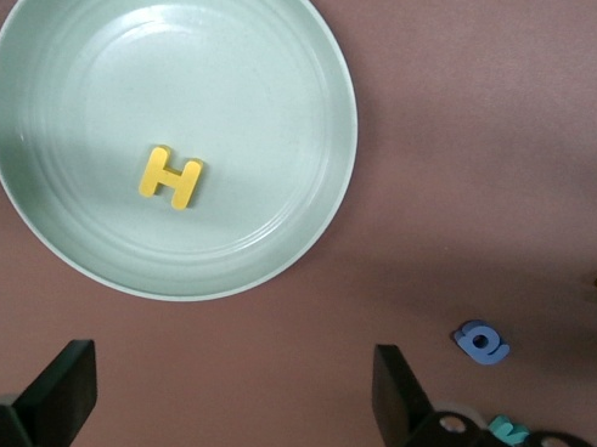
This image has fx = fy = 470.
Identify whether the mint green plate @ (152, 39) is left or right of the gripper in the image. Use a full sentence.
From the hand's current position, the mint green plate @ (152, 39) is to the left.
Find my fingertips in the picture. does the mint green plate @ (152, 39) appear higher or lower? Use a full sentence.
In the picture, the mint green plate @ (152, 39) appears higher than the fingertips.
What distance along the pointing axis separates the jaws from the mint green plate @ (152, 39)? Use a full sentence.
Ignoring sideways offset, the mint green plate @ (152, 39) is ahead of the fingertips along the approach axis by 10.7 centimeters.
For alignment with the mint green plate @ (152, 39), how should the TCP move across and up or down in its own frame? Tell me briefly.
You'd move 5.2 centimeters to the left and 13.6 centimeters up.
